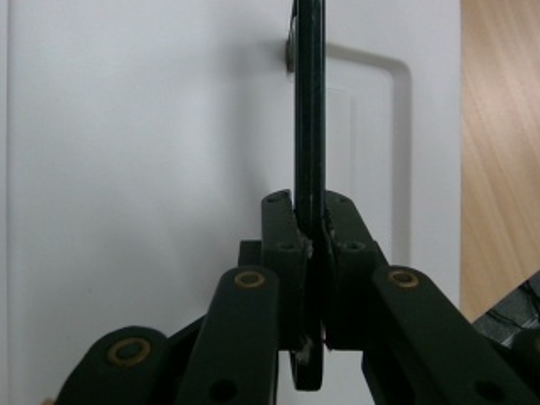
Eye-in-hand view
Prompt: Is pixel (12, 186) nearer to the camera than pixel (174, 83), or the other way round?
Response: Pixel (12, 186).

Prompt: i need the depth for the lid at (145, 169)
Round it.
Response: 0.16 metres.

Prompt: Which of these is closer to the viewer: pixel (414, 314) or pixel (63, 83)?
Response: Pixel (414, 314).

